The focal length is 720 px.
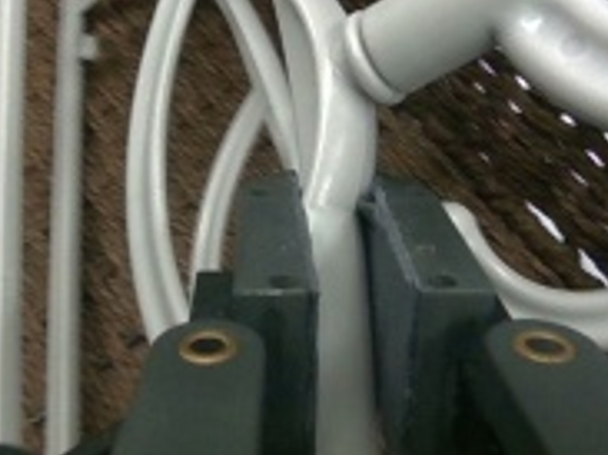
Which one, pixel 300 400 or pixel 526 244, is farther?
pixel 526 244

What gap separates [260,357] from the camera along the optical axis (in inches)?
2.76

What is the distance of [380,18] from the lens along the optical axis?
0.10m

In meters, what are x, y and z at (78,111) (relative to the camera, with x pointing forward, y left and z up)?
(0.252, 0.081, 0.042)

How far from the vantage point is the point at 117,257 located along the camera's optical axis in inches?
9.28

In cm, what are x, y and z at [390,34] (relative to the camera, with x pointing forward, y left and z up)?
(9.8, -1.2, 2.6)

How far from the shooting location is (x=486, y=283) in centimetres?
7.9

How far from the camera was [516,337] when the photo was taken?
2.89 inches

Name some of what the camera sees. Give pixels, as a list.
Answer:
- grey hanger [333, 141]

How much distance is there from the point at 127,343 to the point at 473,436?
167 mm

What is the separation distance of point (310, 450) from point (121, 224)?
0.17 meters

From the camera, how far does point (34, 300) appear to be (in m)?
0.23

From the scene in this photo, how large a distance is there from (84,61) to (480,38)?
0.20 metres

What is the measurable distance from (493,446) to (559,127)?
138 millimetres

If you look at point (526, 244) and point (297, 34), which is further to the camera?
point (526, 244)

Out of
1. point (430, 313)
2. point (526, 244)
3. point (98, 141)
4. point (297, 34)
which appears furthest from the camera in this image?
point (98, 141)

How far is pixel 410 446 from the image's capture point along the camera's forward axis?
0.266 ft

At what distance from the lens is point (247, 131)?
0.23 m
